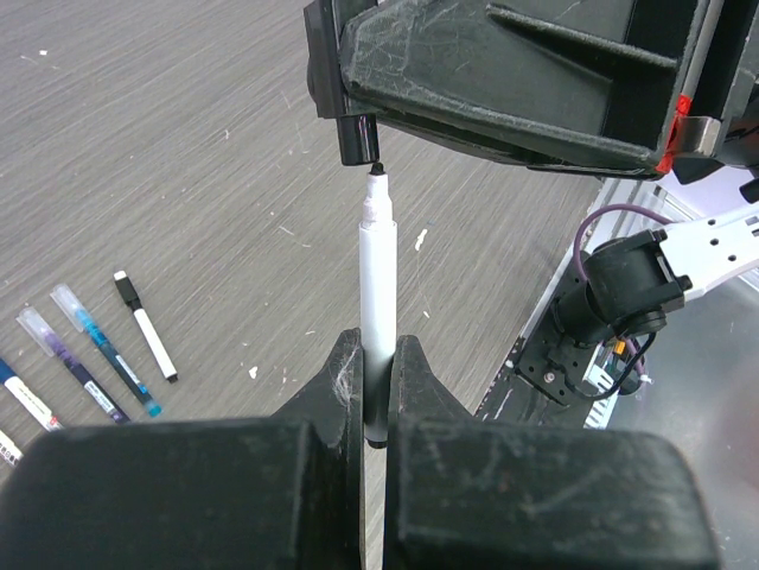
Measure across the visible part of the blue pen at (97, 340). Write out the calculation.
Actual span ≈ 14.3 cm
Edges: (56, 286), (155, 415)
Apparent span = sqrt((155 - 56)^2 + (415 - 286)^2) = 163 px
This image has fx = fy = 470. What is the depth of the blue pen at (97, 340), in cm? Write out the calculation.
Distance from the camera = focal length * actual span / apparent span = 470 * 14.3 / 163 = 41.2 cm
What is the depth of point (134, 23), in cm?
54.8
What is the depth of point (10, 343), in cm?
37.2
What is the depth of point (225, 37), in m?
0.58
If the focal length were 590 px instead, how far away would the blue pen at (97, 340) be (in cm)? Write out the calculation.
Distance from the camera = focal length * actual span / apparent span = 590 * 14.3 / 163 = 51.8 cm
